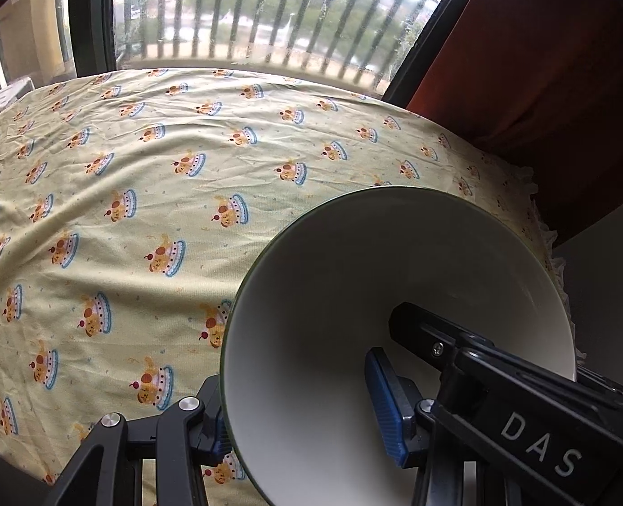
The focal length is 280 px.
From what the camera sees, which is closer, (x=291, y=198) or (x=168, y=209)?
(x=168, y=209)

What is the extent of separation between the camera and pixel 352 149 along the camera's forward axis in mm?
366

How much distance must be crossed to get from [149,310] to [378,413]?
7.83 inches

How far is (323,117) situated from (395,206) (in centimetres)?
34.1

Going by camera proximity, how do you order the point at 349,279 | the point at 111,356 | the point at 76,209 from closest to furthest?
the point at 349,279, the point at 111,356, the point at 76,209

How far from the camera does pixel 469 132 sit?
0.483 meters

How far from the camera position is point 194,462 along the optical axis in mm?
53

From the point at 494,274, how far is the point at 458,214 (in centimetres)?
3.3

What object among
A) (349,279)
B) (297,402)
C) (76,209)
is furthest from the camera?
(76,209)

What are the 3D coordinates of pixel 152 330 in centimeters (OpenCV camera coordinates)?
(-13.2, 6.1, 19.6)

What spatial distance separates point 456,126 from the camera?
0.486 m

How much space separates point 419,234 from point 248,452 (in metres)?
0.102

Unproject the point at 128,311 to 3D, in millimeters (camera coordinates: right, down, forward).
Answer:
(-156, 46, 195)

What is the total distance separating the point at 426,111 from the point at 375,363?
568 mm

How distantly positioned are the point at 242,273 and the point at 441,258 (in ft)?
0.569

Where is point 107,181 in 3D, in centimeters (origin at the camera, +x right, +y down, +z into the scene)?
(-22.5, -8.6, 23.9)

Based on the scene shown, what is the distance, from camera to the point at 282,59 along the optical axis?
1705 mm

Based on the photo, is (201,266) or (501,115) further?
(501,115)

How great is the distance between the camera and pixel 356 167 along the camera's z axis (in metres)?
0.350

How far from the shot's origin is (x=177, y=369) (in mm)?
189

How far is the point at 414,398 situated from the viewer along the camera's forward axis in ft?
0.266

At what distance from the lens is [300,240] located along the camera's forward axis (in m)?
0.094

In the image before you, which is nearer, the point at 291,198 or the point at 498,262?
the point at 498,262
